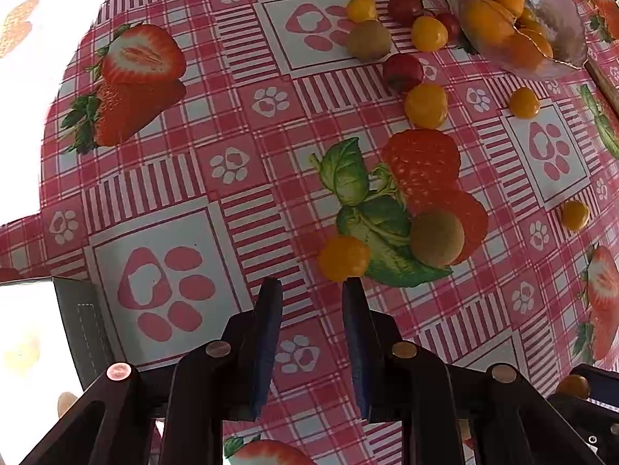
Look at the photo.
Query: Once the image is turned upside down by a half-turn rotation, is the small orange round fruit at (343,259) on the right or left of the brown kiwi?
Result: right
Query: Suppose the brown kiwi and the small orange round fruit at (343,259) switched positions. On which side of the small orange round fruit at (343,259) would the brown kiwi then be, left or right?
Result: left
